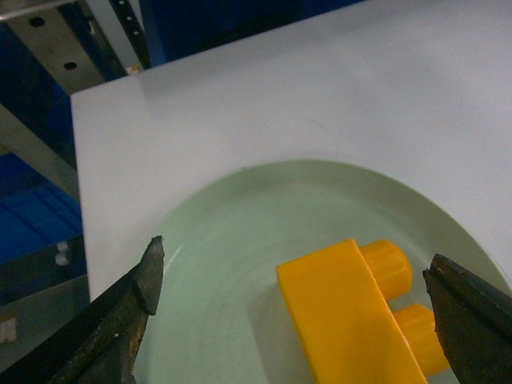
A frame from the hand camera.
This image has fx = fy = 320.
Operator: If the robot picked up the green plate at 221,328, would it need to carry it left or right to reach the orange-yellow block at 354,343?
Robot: Right
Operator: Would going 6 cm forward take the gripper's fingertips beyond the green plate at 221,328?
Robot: Yes
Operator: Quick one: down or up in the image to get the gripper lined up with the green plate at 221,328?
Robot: Down
